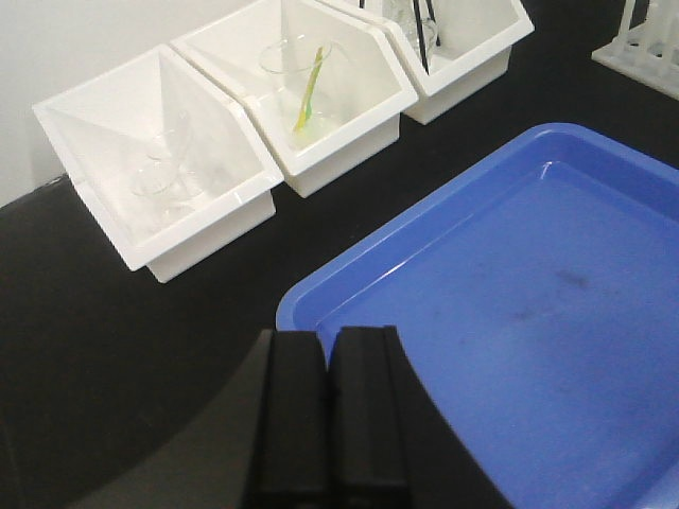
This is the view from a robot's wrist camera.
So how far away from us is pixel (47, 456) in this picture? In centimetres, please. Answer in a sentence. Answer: Relative to the camera, pixel (47, 456) sits at a depth of 39.7 cm.
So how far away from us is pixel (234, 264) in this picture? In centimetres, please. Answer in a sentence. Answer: Relative to the camera, pixel (234, 264) sits at a depth of 48.9 cm.
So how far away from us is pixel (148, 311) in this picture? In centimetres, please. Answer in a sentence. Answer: Relative to the camera, pixel (148, 311) sits at a depth of 47.3 cm.
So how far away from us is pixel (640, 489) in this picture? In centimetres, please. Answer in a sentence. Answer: Relative to the camera, pixel (640, 489) sits at a depth of 28.9 cm.
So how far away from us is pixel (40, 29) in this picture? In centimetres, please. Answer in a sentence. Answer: Relative to the camera, pixel (40, 29) sits at a depth of 55.3 cm.
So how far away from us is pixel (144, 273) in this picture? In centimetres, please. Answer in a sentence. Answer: Relative to the camera, pixel (144, 273) sits at a depth of 50.5 cm.
